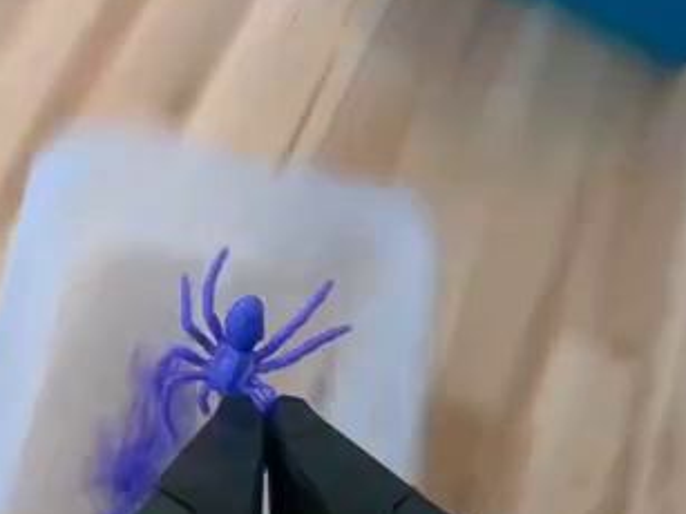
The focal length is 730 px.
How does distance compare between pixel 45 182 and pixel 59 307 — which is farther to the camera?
pixel 45 182

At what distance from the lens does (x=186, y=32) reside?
0.335m

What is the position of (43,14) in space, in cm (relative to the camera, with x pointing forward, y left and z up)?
(31.7, 13.6, 11.1)

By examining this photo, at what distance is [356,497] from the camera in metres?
0.073

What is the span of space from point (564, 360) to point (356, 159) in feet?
0.400

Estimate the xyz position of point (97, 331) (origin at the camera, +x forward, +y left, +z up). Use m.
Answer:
(0.263, 0.093, -0.028)

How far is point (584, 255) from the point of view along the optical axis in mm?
346

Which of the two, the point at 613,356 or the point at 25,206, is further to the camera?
the point at 613,356

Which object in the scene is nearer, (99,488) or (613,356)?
(99,488)

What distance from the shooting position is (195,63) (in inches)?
12.96

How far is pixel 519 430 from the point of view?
0.300 meters

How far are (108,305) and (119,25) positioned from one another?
0.138m

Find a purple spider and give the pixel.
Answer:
(242, 338)

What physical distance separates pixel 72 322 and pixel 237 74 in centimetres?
14.0

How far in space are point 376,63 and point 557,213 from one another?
0.108 meters

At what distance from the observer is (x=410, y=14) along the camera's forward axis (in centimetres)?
37.9

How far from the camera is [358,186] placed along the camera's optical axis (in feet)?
1.072

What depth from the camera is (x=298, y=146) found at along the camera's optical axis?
0.326 metres
